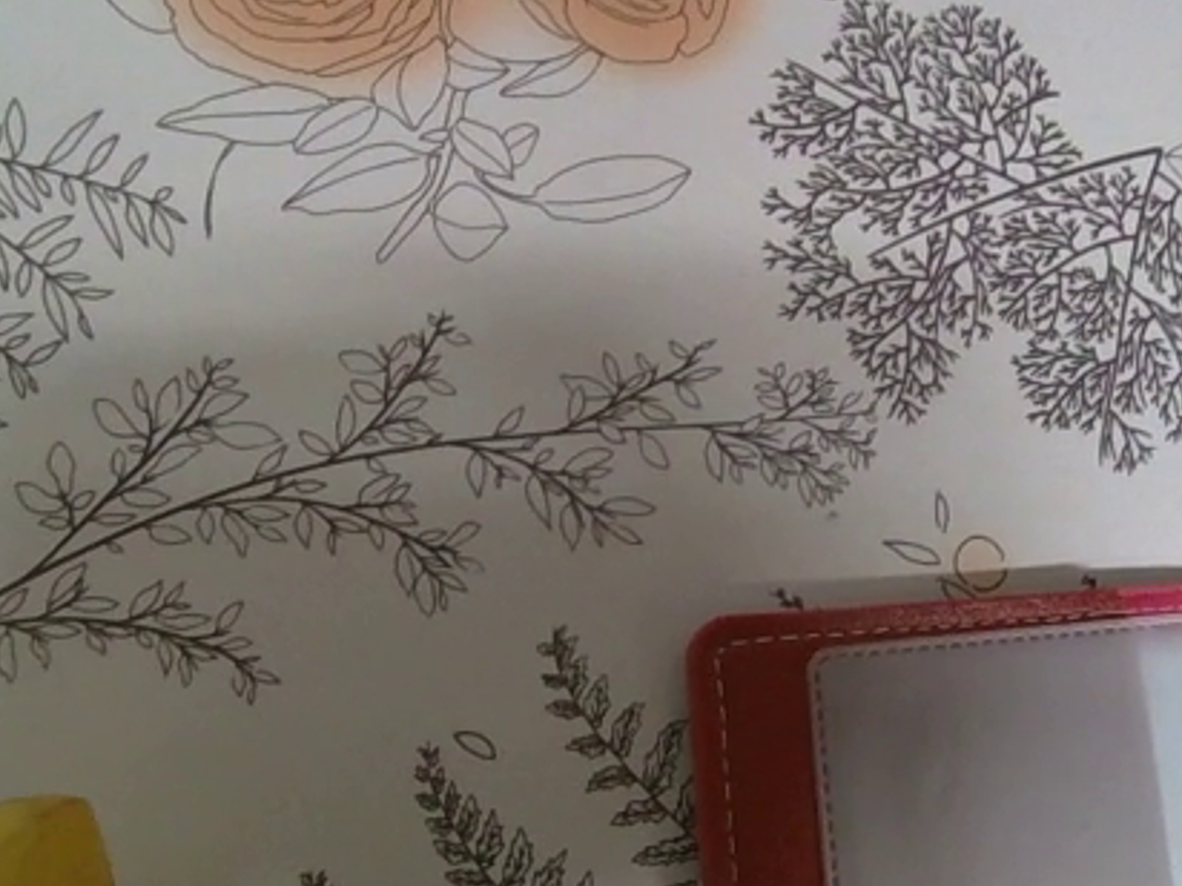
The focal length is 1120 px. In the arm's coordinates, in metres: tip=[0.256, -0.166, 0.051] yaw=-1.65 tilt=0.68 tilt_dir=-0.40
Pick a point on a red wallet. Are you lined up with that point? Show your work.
Red wallet: at (956, 795)
Where the gripper would land if lowered vertically: (578, 786)
Error right in the image ≈ 0.047 m
Error up in the image ≈ -0.003 m
Image right, in the arm's axes = (cos(yaw), sin(yaw)) = (cos(-1.65), sin(-1.65)) = (-0.079, -0.997)
Image up, in the arm's axes = (-sin(yaw), cos(yaw)) = (0.997, -0.079)
Move = error right * image right + error up * image up = 0.047 * (-0.079, -0.997) + (-0.003) * (0.997, -0.079) = (-0.007, -0.047) m
Target = tip + move = (0.256, -0.166) + (-0.007, -0.047) = (0.249, -0.213) m
Length of the move = sqrt((-0.007)^2 + (-0.047)^2) = 0.048 m
Lined up (within 0.02 m)? 0.048 >= 0.02, so no
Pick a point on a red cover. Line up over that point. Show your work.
Red cover: at (753, 703)
Where the gripper would land if lowered vertically: (578, 786)
Error right in the image ≈ 0.020 m
Error up in the image ≈ 0.009 m
Image right, in the arm's axes = (cos(yaw), sin(yaw)) = (cos(-1.65), sin(-1.65)) = (-0.079, -0.997)
Image up, in the arm's axes = (-sin(yaw), cos(yaw)) = (0.997, -0.079)
Move = error right * image right + error up * image up = 0.020 * (-0.079, -0.997) + 0.009 * (0.997, -0.079) = (0.007, -0.021) m
Target = tip + move = (0.256, -0.166) + (0.007, -0.021) = (0.263, -0.187) m
Length of the move = sqrt(0.007^2 + (-0.021)^2) = 0.022 m
Already lined up (within 0.02 m)? 0.022 >= 0.02, so no
